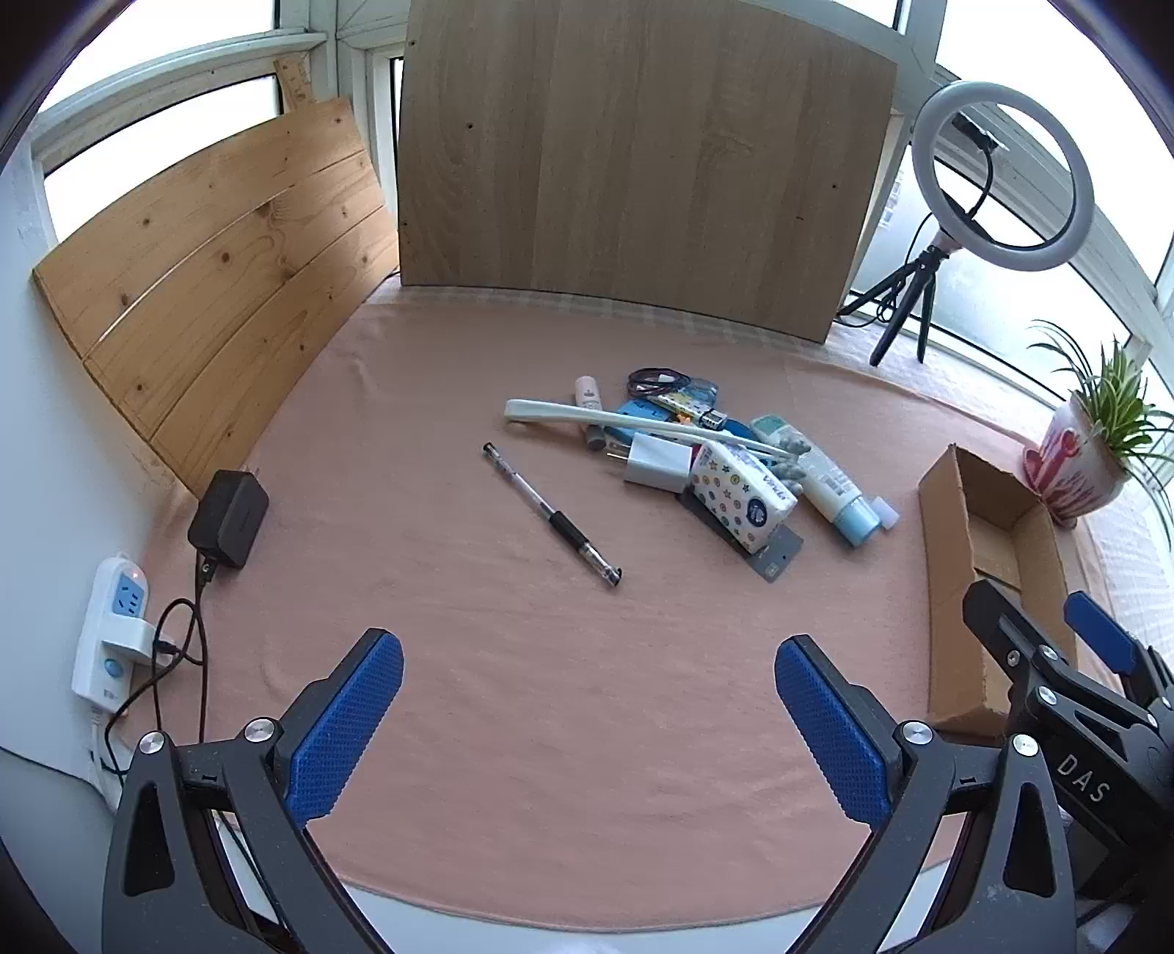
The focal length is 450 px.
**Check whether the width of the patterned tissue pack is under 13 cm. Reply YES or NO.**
YES

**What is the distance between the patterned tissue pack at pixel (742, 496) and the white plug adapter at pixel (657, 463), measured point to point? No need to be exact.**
about 7 cm

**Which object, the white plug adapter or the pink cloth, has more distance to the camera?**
the white plug adapter

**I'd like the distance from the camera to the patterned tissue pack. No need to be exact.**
about 30 cm

